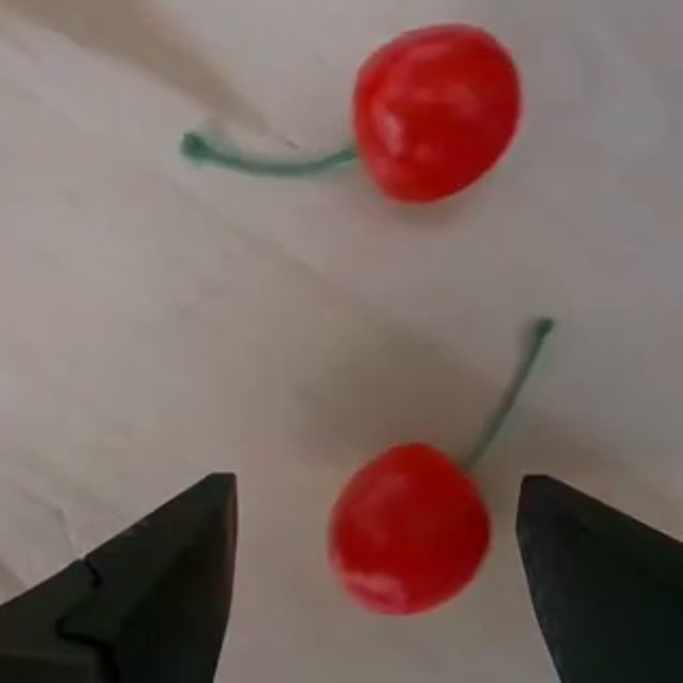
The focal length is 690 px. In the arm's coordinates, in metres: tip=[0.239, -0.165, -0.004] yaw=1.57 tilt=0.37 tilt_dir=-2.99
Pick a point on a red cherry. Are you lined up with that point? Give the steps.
Red cherry: at (413, 521)
Where the gripper would land: (393, 511)
Gap right in the picture ~ 0.002 m
Gap up in the picture ~ 0.000 m
Picture right, in the arm's axes = (cos(yaw), sin(yaw)) = (cos(1.57), sin(1.57)) = (0.001, 1.000)
Picture up, in the arm's axes = (-sin(yaw), cos(yaw)) = (-1.000, 0.001)
Move = gap right * picture right + gap up * picture up = 0.002 * (0.001, 1.000) + 0.000 * (-1.000, 0.001) = (0.000, 0.002) m
Goal = tip + move = (0.239, -0.165) + (0.000, 0.002) = (0.239, -0.163) m
Length of the move = sqrt(0.000**2 + 0.002**2) = 0.002 m
Lined up (within 0.02 m)? 0.002 < 0.02, so yes
